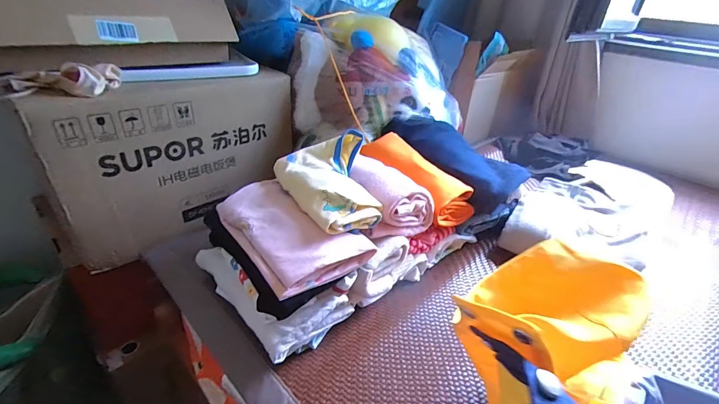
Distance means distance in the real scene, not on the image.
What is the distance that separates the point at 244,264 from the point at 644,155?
1.315m

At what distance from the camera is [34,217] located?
0.686 meters

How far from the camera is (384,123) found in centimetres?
76.5

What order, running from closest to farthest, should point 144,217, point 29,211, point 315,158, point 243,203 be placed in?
point 243,203 < point 315,158 < point 144,217 < point 29,211

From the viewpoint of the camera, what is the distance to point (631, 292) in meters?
0.371

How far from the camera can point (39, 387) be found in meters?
0.643

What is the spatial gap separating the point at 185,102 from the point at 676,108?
1.372m

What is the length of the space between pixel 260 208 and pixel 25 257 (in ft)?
2.188

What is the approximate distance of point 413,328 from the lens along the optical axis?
506 millimetres

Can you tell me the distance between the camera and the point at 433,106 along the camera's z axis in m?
0.798

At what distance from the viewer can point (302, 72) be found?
0.731 metres

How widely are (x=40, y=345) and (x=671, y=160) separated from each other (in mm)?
1690

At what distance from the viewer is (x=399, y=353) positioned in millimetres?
469

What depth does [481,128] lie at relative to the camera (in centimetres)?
116.1

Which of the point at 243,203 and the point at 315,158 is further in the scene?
the point at 315,158

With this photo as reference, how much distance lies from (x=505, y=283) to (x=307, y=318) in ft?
0.779

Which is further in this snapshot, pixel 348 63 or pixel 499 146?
pixel 499 146

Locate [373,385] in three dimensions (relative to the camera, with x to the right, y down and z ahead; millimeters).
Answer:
(17, 228, 427)

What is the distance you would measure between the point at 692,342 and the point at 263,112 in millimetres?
838

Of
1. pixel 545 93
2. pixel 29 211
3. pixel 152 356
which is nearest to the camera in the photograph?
pixel 29 211

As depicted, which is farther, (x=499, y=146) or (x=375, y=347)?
(x=499, y=146)

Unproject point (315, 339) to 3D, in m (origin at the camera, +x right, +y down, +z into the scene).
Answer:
(-0.059, 0.184, 0.459)

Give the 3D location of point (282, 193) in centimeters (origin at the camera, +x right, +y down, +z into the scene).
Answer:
(-10.9, -1.2, 48.3)
